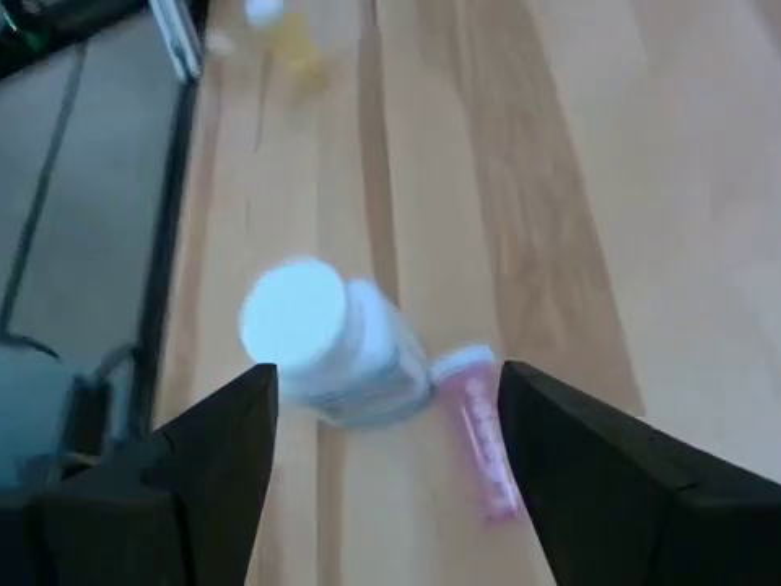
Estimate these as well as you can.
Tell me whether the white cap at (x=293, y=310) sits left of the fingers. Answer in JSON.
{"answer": true}
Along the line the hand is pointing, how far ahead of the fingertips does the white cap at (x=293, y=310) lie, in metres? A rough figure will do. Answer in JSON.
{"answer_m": 0.06}
